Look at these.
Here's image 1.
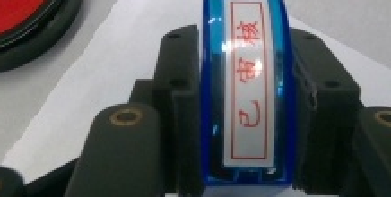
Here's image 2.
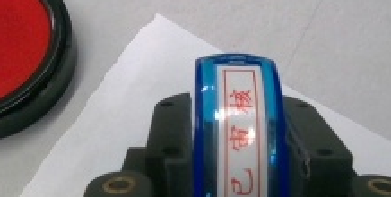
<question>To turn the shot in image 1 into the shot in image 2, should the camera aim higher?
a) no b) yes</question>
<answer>b)</answer>
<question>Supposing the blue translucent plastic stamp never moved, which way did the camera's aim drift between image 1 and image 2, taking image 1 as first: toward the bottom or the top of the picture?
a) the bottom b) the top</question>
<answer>b)</answer>
